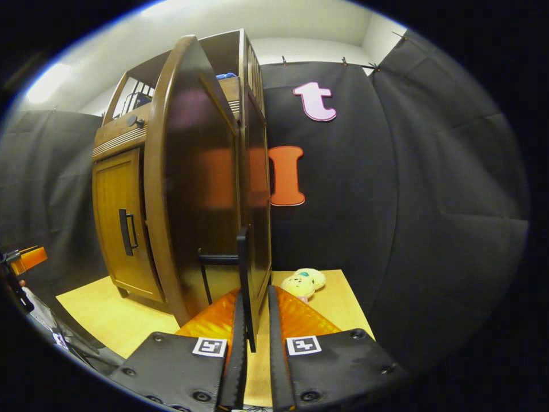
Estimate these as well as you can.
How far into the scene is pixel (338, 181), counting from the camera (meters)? 0.902 meters, roughly.
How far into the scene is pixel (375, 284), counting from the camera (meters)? 0.913 meters, roughly.
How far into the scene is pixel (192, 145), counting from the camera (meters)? 0.156 meters, roughly.
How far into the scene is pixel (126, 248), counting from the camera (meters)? 0.385 meters, roughly.
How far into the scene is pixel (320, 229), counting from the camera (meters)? 0.931 meters, roughly.
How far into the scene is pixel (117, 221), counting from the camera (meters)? 0.425 meters, roughly.
